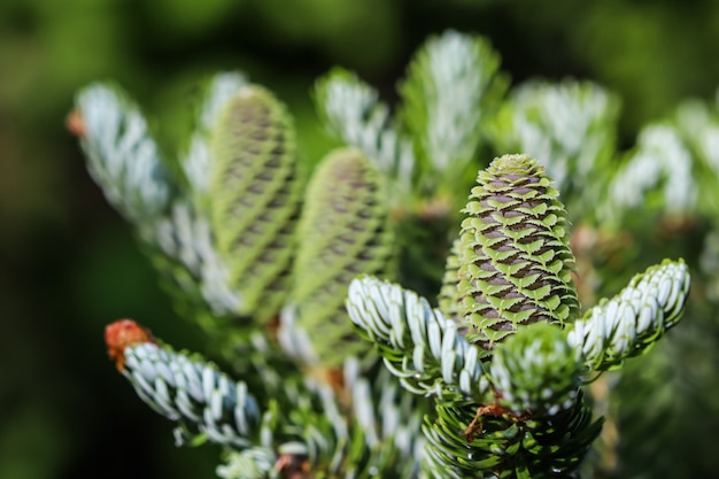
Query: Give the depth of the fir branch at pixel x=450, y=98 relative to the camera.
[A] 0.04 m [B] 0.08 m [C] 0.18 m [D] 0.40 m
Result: D
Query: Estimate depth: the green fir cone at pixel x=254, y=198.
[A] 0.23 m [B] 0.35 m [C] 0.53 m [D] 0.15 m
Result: B
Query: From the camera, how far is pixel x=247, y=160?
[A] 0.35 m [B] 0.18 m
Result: A
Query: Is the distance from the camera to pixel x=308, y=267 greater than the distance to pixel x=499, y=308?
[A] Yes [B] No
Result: A
